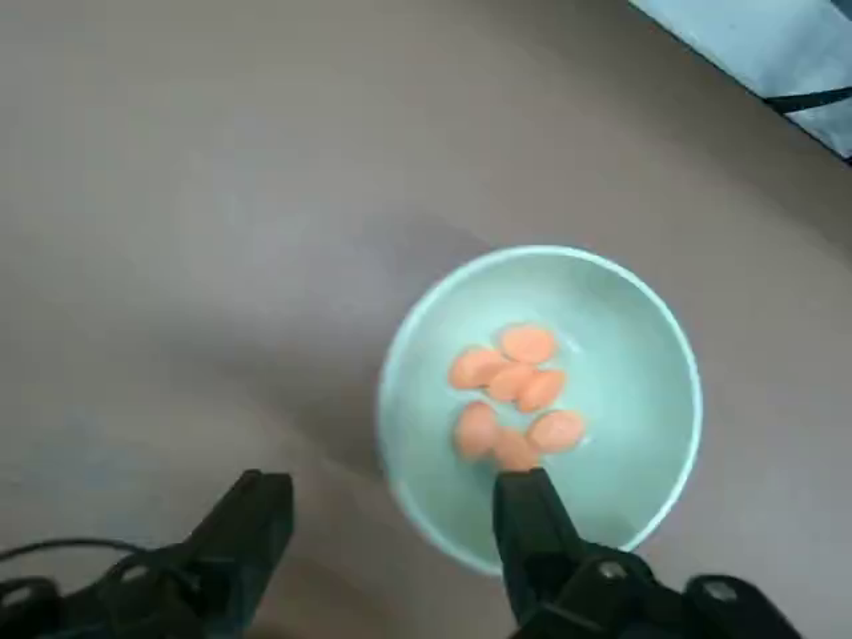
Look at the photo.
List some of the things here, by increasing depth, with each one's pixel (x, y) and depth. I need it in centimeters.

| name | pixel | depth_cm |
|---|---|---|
| light green bowl | [630, 365] | 22.0 |
| orange oval piece | [477, 433] | 22.5 |
| orange oval piece | [474, 368] | 22.6 |
| orange oval piece | [513, 451] | 22.6 |
| orange oval piece | [505, 386] | 22.8 |
| orange oval piece | [533, 344] | 22.9 |
| orange oval piece | [558, 430] | 22.9 |
| orange oval piece | [545, 386] | 22.9 |
| light blue fabric item | [772, 47] | 26.5 |

